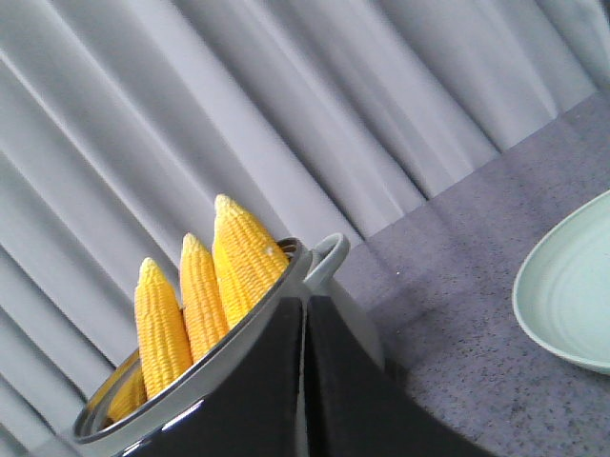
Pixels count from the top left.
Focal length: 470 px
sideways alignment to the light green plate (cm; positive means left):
-18.4
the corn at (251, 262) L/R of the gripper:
left
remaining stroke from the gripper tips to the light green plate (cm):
19.7
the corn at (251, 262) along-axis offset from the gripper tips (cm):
26.8
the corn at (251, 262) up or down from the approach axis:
down
